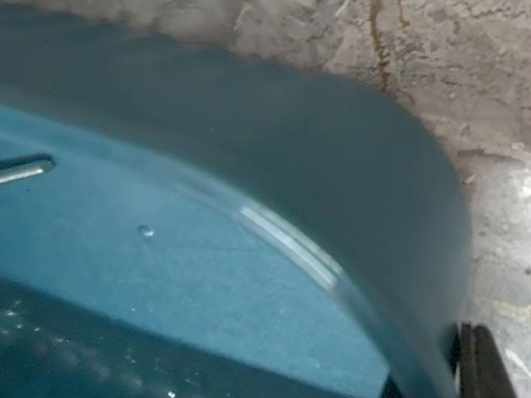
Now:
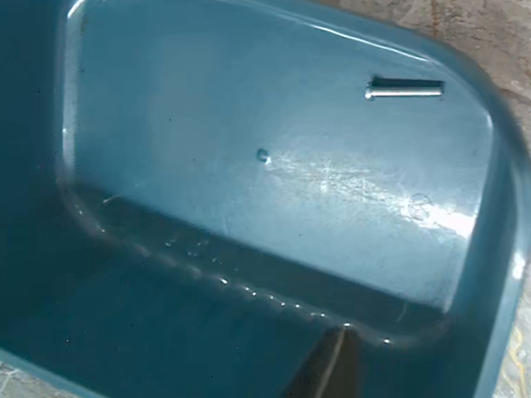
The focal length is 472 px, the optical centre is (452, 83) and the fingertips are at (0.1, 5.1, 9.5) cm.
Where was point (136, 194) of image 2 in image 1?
[20, 276]
